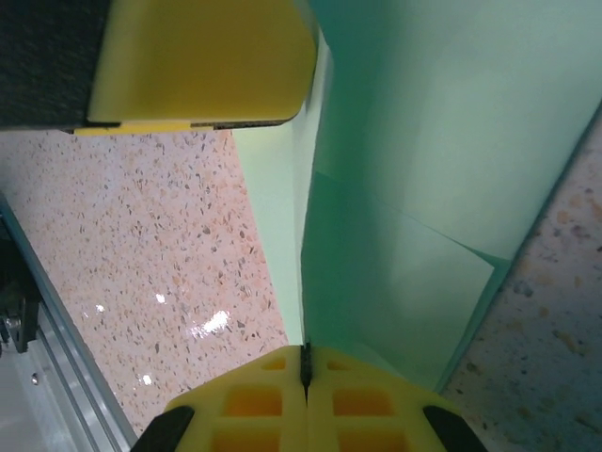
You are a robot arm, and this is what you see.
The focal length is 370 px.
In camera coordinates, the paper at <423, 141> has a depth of 8.4 centimeters.
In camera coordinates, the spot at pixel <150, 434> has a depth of 5.6 centimeters.
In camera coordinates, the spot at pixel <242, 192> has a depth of 12.7 centimeters.
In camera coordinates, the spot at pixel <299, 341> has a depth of 11.6 centimeters.
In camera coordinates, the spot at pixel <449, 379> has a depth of 8.6 centimeters.
